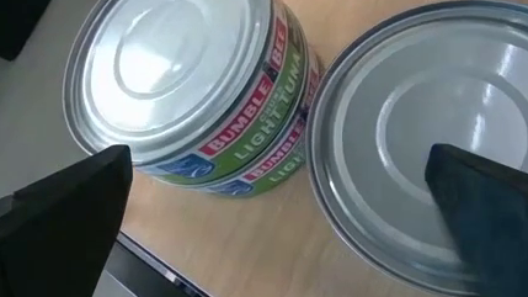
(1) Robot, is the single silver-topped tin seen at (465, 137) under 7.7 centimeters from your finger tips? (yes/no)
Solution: Yes.
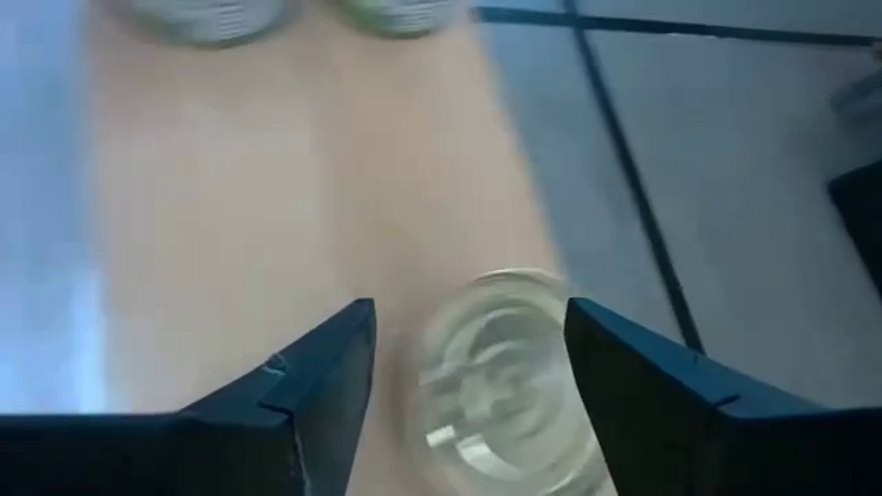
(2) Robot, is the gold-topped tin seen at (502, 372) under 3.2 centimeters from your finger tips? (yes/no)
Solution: No.
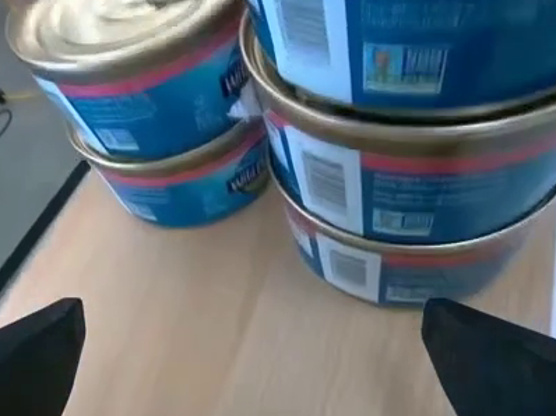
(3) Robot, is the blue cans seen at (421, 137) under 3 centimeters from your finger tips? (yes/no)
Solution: No.
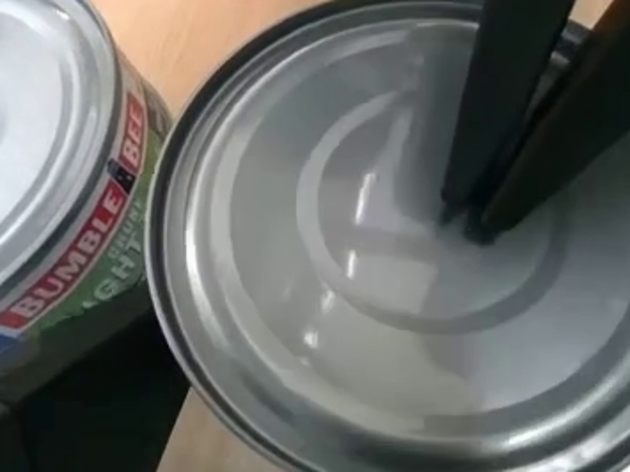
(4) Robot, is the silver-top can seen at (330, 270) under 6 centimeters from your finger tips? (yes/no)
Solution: Yes.
